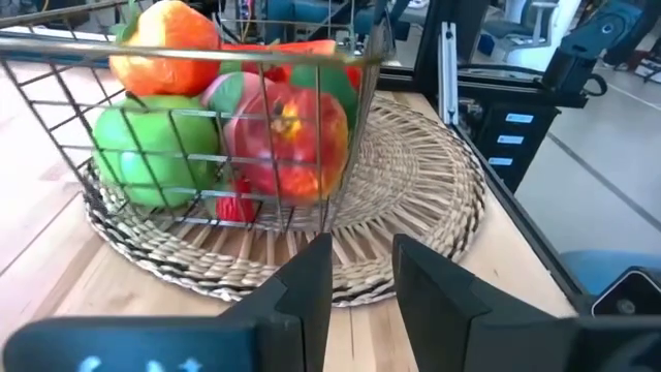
- In the wrist camera image, what side-to-side and up-down translation aligns the tool tip with the basket near x=239, y=124? Reply in plain English.
- 68 millimeters to the left and 23 millimeters up should do it.
- 79 millimeters forward along the gripper axis — would that still leave it short of the basket near x=239, y=124?
- yes
